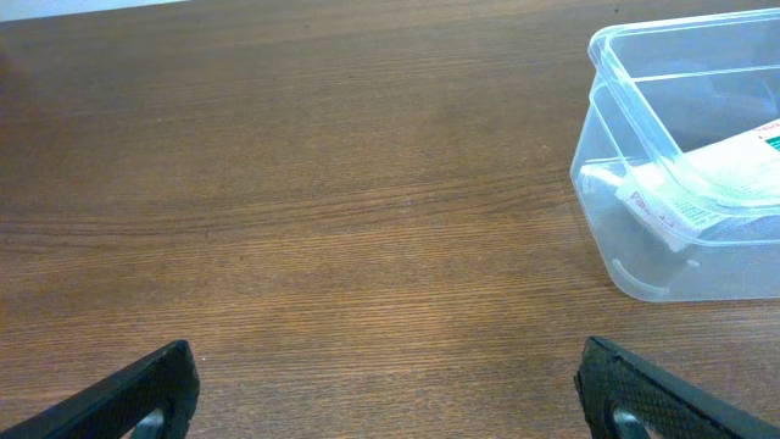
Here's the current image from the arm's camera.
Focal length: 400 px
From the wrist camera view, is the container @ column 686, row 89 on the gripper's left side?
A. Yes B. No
B
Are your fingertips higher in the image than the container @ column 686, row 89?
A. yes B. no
B
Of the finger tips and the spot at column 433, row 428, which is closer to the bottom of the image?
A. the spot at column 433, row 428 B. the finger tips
A
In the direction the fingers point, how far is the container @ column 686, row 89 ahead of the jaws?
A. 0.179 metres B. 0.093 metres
A
